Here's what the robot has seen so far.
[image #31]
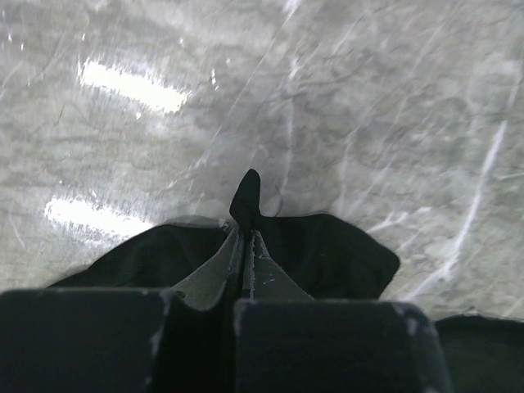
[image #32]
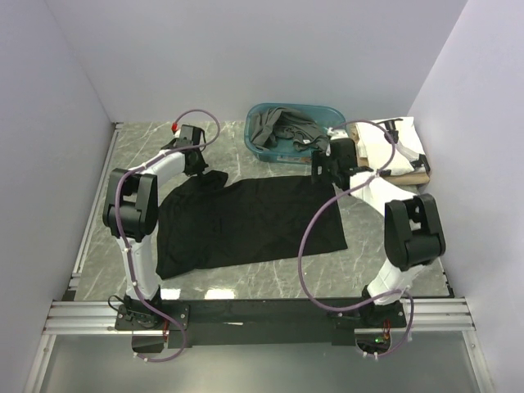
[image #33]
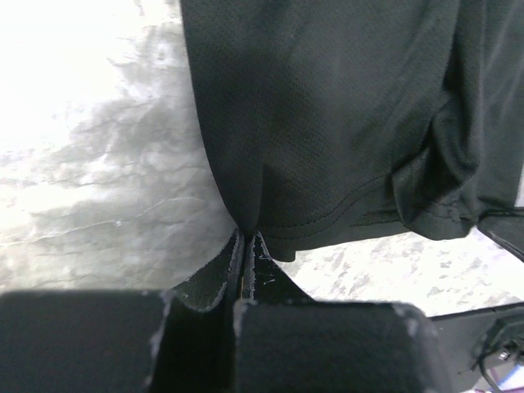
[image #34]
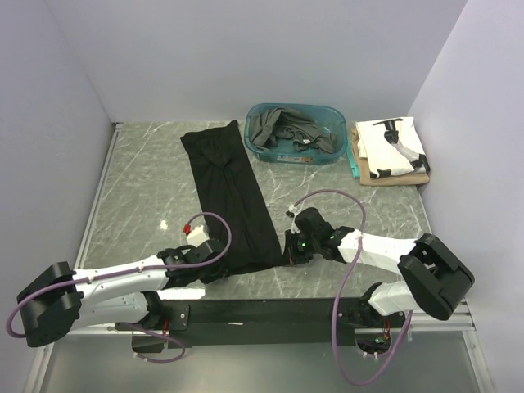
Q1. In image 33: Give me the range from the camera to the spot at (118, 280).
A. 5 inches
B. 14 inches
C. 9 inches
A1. A.

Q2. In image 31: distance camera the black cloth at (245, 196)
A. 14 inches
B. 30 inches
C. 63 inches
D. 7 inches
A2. D.

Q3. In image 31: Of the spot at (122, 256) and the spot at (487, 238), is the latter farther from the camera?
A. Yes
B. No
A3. A.

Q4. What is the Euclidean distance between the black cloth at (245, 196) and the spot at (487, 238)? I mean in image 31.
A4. 6 inches

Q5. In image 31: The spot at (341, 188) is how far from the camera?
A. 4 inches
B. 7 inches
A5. B.

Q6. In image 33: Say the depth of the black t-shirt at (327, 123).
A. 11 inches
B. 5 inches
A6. B.

